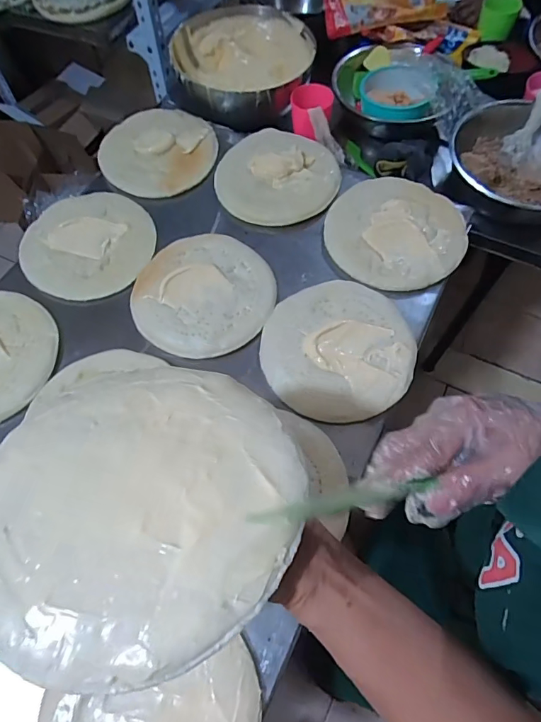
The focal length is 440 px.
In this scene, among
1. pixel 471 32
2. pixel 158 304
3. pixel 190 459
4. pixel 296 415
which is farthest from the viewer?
pixel 471 32

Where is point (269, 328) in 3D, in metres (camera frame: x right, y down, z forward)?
(-0.002, -0.044, 0.599)

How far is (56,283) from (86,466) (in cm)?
47.0

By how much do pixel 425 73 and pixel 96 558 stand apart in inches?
37.42

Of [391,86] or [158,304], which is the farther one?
[391,86]

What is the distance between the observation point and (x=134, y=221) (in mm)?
693

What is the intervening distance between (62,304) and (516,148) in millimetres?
821

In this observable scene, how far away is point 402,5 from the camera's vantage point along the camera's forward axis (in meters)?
0.950

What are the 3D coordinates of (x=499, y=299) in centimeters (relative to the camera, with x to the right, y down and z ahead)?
(79.3, -21.2, 151.6)

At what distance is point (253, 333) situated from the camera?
59.8 cm

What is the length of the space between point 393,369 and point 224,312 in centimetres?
24.0

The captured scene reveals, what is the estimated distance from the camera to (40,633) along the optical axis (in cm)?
21.0

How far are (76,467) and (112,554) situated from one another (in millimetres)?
60

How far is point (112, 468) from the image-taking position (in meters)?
0.257

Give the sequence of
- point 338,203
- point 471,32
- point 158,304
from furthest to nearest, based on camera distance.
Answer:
point 471,32 → point 338,203 → point 158,304

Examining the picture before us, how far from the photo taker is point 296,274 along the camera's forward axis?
65.1 centimetres

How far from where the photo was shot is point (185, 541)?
229mm

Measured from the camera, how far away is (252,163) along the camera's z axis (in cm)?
72.4

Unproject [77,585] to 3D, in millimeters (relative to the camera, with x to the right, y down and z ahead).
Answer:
(-98, 114, 219)

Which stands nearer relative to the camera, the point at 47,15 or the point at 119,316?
the point at 119,316

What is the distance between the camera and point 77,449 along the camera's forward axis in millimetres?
268

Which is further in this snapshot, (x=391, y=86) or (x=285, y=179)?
(x=391, y=86)

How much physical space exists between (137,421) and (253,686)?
12.32 inches
